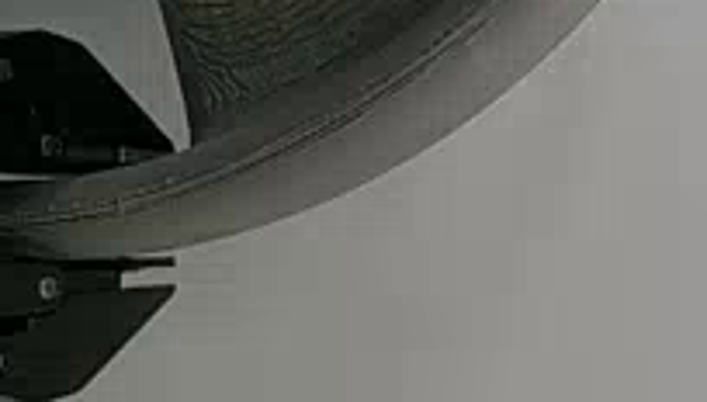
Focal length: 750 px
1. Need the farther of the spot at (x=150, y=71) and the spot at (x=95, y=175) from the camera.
spot at (x=150, y=71)
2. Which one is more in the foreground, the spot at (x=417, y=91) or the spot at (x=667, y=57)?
spot at (x=417, y=91)
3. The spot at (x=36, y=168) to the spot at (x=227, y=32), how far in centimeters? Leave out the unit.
4.0
